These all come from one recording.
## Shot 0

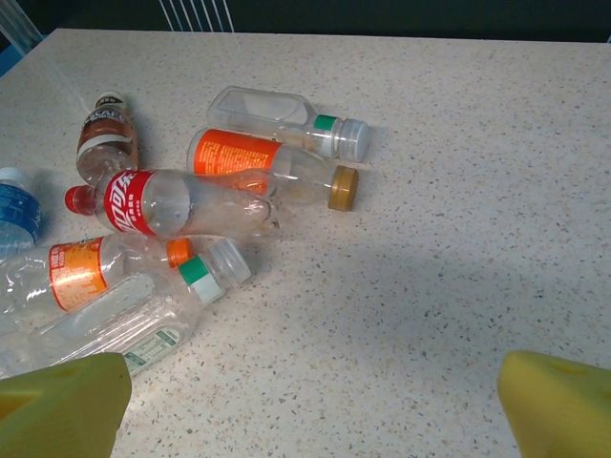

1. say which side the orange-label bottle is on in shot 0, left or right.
left
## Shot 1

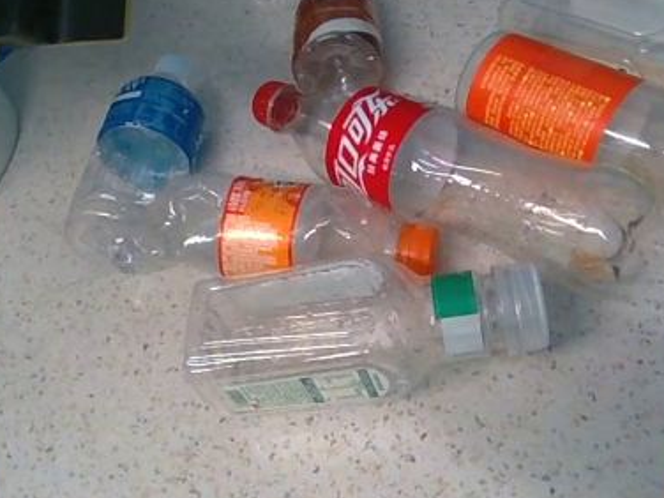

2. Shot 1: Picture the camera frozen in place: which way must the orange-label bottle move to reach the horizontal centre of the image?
left
